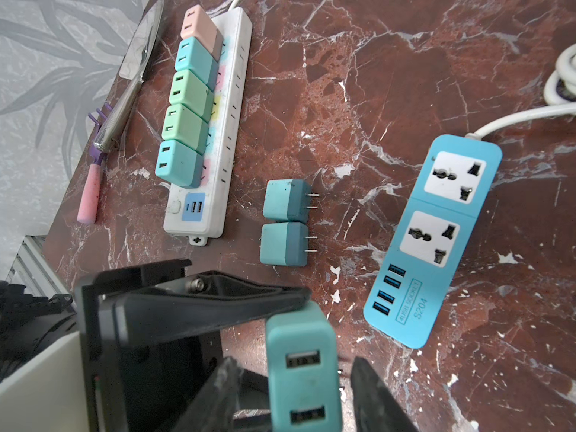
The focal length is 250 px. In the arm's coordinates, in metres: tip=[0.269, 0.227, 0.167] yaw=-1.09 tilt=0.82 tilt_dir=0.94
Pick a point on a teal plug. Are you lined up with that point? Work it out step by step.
Teal plug: at (303, 371)
Going straight down, the gripper lands at: (292, 368)
Gap right in the picture ~ 0.006 m
Gap up in the picture ~ 0.000 m
Picture right, in the arm's axes = (cos(yaw), sin(yaw)) = (cos(-1.09), sin(-1.09)) = (0.462, -0.887)
Picture up, in the arm's axes = (-sin(yaw), cos(yaw)) = (0.887, 0.462)
Move = gap right * picture right + gap up * picture up = 0.006 * (0.462, -0.887) + 0.000 * (0.887, 0.462) = (0.003, -0.005) m
New position = tip + move = (0.269, 0.227) + (0.003, -0.005) = (0.272, 0.222) m
Length of the move = sqrt(0.003**2 + (-0.005)**2) = 0.006 m
Lined up (within 0.02 m)? 0.006 < 0.02, so yes
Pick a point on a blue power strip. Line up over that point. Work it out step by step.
Blue power strip: at (433, 240)
Going straight down, the gripper lands at: (292, 368)
Gap right in the picture ~ 0.061 m
Gap up in the picture ~ 0.064 m
Picture right, in the arm's axes = (cos(yaw), sin(yaw)) = (cos(-1.09), sin(-1.09)) = (0.462, -0.887)
Picture up, in the arm's axes = (-sin(yaw), cos(yaw)) = (0.887, 0.462)
Move = gap right * picture right + gap up * picture up = 0.061 * (0.462, -0.887) + 0.064 * (0.887, 0.462) = (0.085, -0.025) m
New position = tip + move = (0.269, 0.227) + (0.085, -0.025) = (0.354, 0.202) m
Length of the move = sqrt(0.085**2 + (-0.025)**2) = 0.089 m
Lined up already (within 0.02 m)? 0.089 >= 0.02, so no
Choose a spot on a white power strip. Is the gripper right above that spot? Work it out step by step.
White power strip: at (231, 116)
Going straight down, the gripper lands at: (292, 368)
Gap right in the picture ~ -0.154 m
Gap up in the picture ~ 0.237 m
Picture right, in the arm's axes = (cos(yaw), sin(yaw)) = (cos(-1.09), sin(-1.09)) = (0.462, -0.887)
Picture up, in the arm's axes = (-sin(yaw), cos(yaw)) = (0.887, 0.462)
Move = gap right * picture right + gap up * picture up = -0.154 * (0.462, -0.887) + 0.237 * (0.887, 0.462) = (0.139, 0.246) m
New position = tip + move = (0.269, 0.227) + (0.139, 0.246) = (0.408, 0.473) m
Length of the move = sqrt(0.139**2 + 0.246**2) = 0.283 m
Lined up (within 0.02 m)? 0.283 >= 0.02, so no
